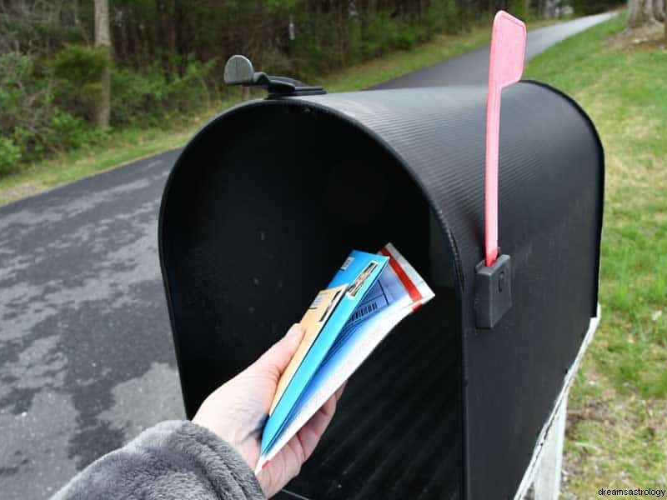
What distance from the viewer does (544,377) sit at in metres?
1.33

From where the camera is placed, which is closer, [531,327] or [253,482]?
[253,482]

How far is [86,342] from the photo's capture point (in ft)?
11.0

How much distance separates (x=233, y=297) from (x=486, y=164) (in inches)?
32.4

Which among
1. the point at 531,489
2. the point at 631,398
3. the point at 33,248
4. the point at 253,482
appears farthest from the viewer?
the point at 33,248

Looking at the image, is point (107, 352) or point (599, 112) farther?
point (599, 112)

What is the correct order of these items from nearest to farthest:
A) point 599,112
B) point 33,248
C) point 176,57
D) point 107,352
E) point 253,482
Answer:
point 253,482
point 107,352
point 33,248
point 599,112
point 176,57

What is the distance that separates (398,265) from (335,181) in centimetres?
56

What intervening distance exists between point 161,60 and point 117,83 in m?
2.01

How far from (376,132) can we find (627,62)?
9717 millimetres

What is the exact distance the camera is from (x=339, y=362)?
3.45 feet

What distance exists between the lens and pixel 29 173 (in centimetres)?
812

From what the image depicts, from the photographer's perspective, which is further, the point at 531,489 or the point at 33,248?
the point at 33,248

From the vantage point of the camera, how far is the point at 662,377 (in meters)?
2.45

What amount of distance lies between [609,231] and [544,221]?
3069 mm

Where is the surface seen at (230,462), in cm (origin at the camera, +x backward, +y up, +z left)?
(-93, -35, 17)

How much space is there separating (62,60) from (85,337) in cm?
755

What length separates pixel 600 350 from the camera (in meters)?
2.72

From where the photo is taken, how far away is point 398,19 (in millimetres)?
21772

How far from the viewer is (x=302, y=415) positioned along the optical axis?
41.3 inches

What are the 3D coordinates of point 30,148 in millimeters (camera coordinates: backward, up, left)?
(-8819, 1558, 4660)

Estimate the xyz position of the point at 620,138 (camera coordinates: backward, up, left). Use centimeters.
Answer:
(-578, 114, -295)

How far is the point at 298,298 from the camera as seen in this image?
65.1 inches
